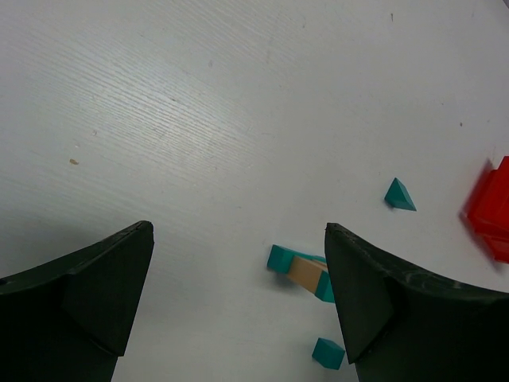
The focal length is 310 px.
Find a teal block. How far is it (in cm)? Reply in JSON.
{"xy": [398, 198], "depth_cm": 40.4}
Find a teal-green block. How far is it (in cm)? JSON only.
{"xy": [324, 294], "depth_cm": 28.2}
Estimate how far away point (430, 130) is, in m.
0.45
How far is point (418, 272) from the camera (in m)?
0.09
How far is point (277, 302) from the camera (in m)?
0.36
